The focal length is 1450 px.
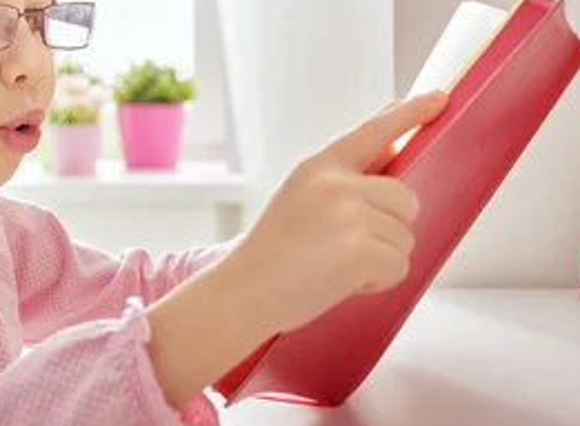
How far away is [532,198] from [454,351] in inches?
13.8

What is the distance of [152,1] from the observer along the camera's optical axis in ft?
7.88

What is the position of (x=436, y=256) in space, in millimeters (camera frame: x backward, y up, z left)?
(-832, -25, -84)

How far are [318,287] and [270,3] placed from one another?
1.11 metres

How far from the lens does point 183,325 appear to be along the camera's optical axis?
2.22 ft

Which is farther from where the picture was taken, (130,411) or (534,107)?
(534,107)

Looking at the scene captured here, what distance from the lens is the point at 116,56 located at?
7.94 feet

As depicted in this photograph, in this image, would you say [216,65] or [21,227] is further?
[216,65]

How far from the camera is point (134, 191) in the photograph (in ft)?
7.15

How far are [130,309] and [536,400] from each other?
273 mm

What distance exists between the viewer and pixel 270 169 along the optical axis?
173cm

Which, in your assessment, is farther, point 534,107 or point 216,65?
point 216,65

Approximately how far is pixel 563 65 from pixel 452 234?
0.12 m

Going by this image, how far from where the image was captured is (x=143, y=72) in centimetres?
229

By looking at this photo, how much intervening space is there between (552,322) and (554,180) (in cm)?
22

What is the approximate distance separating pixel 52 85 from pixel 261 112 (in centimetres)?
78

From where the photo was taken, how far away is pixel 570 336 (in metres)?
1.09

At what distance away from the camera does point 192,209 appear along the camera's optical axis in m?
2.21

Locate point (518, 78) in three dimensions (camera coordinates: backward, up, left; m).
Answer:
(-0.78, 0.07, -0.12)

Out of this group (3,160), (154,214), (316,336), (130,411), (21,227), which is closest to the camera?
(130,411)

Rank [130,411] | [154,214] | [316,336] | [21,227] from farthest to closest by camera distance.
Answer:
1. [154,214]
2. [21,227]
3. [316,336]
4. [130,411]

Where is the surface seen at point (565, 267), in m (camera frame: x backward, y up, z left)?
(-1.34, -0.05, -0.25)

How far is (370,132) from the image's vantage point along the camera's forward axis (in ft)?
2.37
